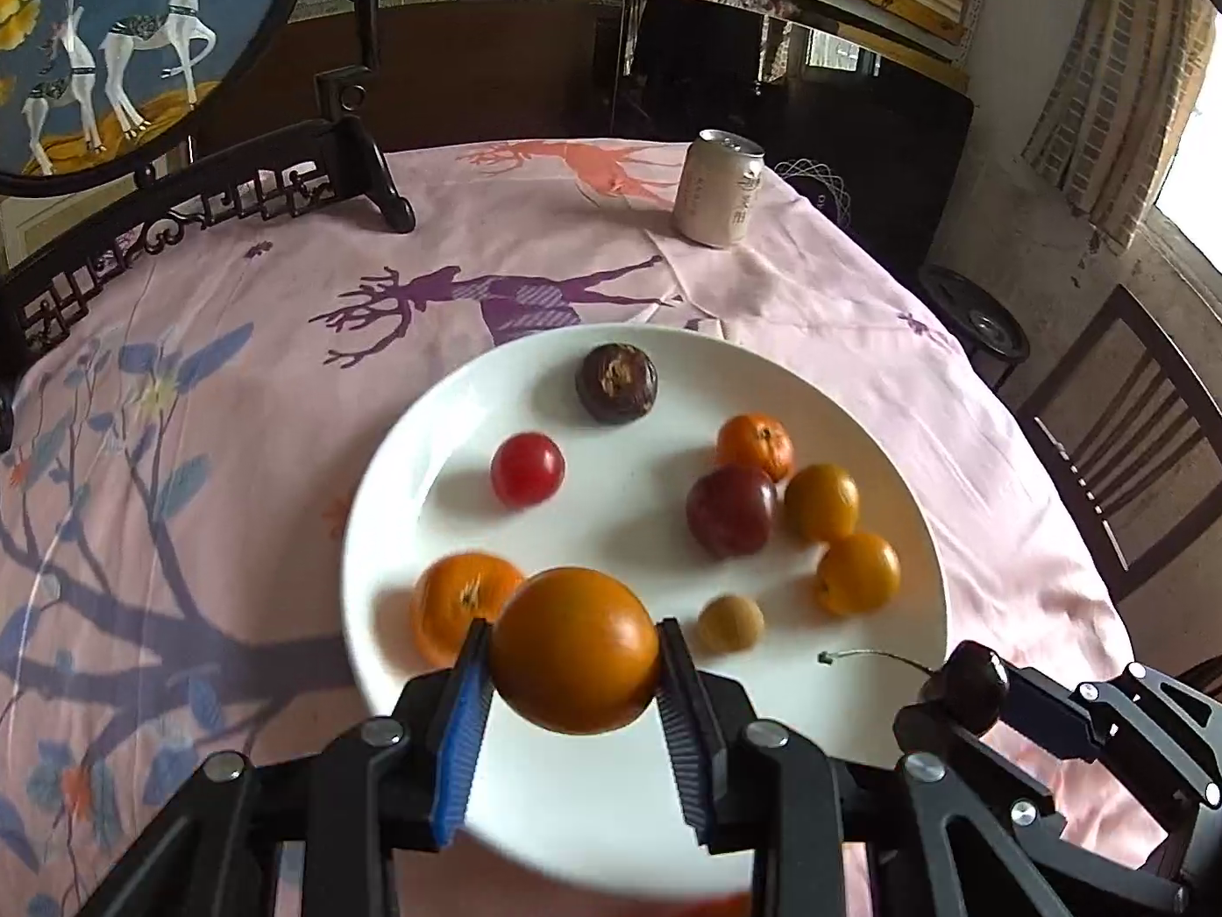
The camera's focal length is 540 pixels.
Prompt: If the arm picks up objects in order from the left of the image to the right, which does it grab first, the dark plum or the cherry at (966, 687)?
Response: The dark plum

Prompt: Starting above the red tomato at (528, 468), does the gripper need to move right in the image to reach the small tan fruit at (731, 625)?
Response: Yes

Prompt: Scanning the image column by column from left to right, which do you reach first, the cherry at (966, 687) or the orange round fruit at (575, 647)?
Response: The orange round fruit

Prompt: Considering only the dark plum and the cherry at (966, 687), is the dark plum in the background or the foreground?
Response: The background

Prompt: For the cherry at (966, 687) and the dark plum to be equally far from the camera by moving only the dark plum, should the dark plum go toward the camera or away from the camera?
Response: Toward the camera

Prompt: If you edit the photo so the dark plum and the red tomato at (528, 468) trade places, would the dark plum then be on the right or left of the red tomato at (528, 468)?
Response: Left

